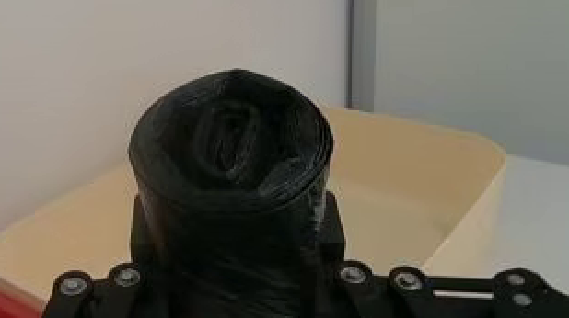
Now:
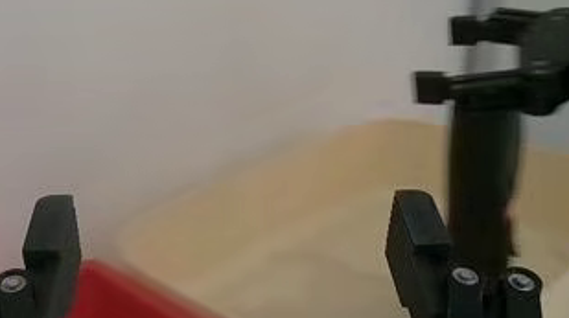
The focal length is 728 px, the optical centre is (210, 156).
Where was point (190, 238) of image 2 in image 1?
[69, 240]
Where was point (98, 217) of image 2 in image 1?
out of view
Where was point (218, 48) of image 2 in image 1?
[85, 40]
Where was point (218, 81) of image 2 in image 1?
[88, 74]
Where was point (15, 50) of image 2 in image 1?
out of view
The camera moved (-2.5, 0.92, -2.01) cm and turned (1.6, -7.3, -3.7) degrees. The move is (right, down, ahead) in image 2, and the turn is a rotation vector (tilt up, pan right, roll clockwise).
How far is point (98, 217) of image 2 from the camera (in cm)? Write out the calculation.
Match in image 1: out of view, so can't triangulate
Estimated depth ~ 54.4 cm
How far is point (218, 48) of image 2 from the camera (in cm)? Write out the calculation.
Match in image 1: (85, 40)
Lens distortion: small
Corrected for the turn = (85, 40) rotated by (-1.6, 7.3, 3.7) degrees = (186, 57)
Disparity in x = 186 - 218 = -32 px
Pixels from centre = 186 - 210 = -24 px
Depth = (focal length * move right - pixels from centre * move ahead) / disparity = (728 * (-2.5) - (-24) * (-2.01)) / (-32) = (-1820 - 48.24) / (-32) = -1868.24 / (-32) = 58.4 cm
